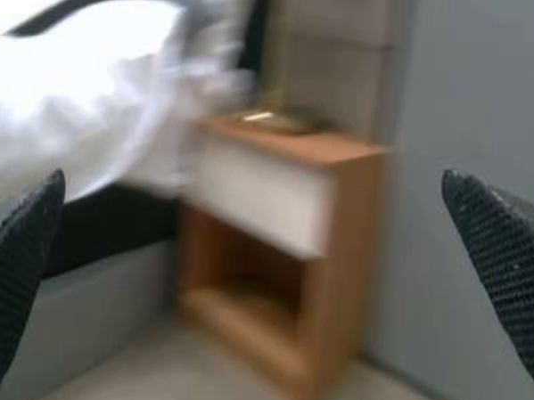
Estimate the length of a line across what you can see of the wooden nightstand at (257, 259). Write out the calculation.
Real size ≈ 51.4 cm
Opposite edges: (184, 248), (370, 277)
Size in pixels = √((370 - 184)² + (277 - 248)²) = 188 px
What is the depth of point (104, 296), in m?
1.007
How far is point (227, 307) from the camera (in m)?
1.209
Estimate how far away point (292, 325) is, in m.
1.184
